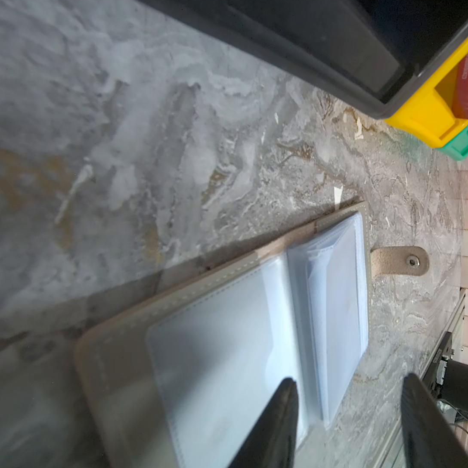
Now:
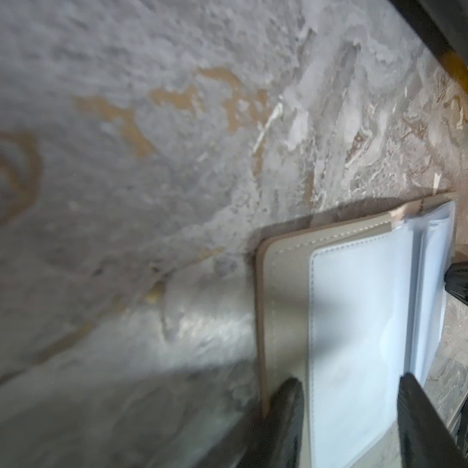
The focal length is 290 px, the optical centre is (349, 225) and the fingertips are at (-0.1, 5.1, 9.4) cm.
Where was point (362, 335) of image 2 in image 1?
[239, 378]
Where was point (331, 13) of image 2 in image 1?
[148, 59]
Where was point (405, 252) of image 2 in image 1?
[286, 285]
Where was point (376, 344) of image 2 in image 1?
[259, 381]
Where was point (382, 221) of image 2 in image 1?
[247, 263]
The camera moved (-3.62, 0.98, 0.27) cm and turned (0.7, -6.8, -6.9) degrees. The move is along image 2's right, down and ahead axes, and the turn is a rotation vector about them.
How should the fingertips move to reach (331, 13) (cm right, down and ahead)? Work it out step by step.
Match in image 1: (148, 59)
Lens distortion: small
With the camera's turn undone = (148, 59) rotated by (-0.7, 6.8, 6.9) degrees = (215, 55)
Disparity in x = 215 − 331 = -116 px
Pixels from centre = 215 − 349 = -134 px
Depth = (focal length × move right − pixels from centre × move ahead) ÷ disparity = (290 × (-3.62) − (-134) × 0.27) ÷ (-116) = (-1049.8 − (-36.18)) ÷ (-116) = -1013.62 ÷ (-116) = 8.7 cm
Right of the camera ≈ -0.5 cm
Down from the camera ≈ -6.0 cm
From the fingertips = (right, down, depth) − fingertips = (-0.5, -6.0, 8.7) − (-0.1, 5.1, 9.4) = (-0.4, -11.1, -0.7) cm
Between the fingers? no
